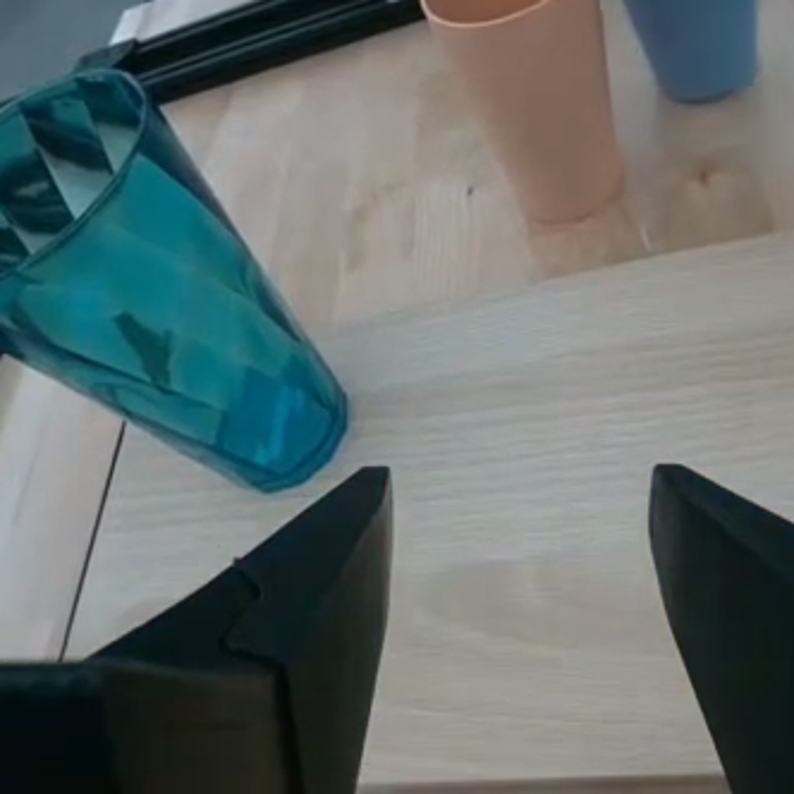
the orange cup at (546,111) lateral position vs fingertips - 3.1 cm to the right
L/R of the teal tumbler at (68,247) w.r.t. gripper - left
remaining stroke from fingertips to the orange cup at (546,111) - 27.3 cm
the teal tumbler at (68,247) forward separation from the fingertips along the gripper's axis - 10.0 cm
